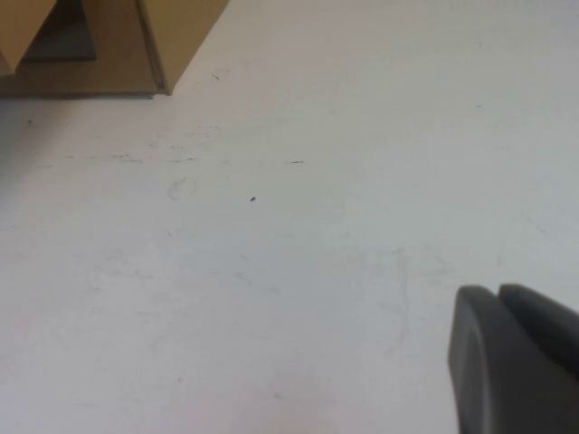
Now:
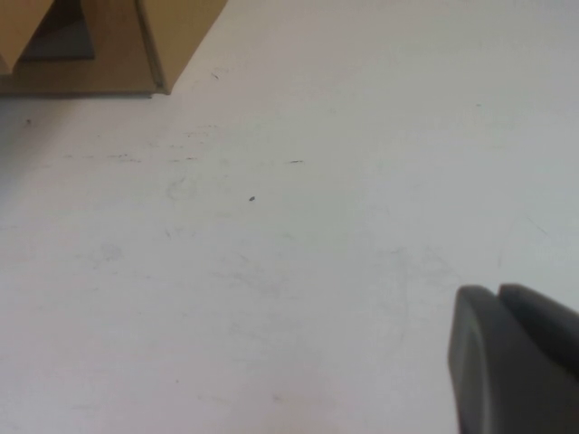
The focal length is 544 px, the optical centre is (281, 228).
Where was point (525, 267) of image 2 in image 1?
[524, 266]
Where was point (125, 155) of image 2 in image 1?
[126, 155]
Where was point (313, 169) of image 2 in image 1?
[313, 169]
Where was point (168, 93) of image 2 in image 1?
[169, 94]
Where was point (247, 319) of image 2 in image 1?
[247, 318]
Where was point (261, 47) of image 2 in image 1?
[261, 48]
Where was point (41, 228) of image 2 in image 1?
[42, 228]
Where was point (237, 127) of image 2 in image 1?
[238, 128]
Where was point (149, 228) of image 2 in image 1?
[150, 228]
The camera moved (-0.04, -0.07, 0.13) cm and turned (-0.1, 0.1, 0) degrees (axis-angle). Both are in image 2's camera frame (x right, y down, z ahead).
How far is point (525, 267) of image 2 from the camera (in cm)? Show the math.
In image 1: (524, 266)
Lens distortion: small
With the camera's turn undone = (524, 266) rotated by (0.1, -0.1, 0) degrees = (523, 265)
Parallax in x = 523 - 525 = -2 px, too small to triangulate
Depth by eye ~ 29.5 cm
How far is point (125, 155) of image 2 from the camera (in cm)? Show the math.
In image 1: (126, 155)
Lens distortion: small
With the camera's turn undone = (126, 155) rotated by (0.1, -0.1, 0) degrees = (125, 154)
Parallax in y = 154 - 155 = -1 px, too small to triangulate
Depth by eye ~ 42.1 cm
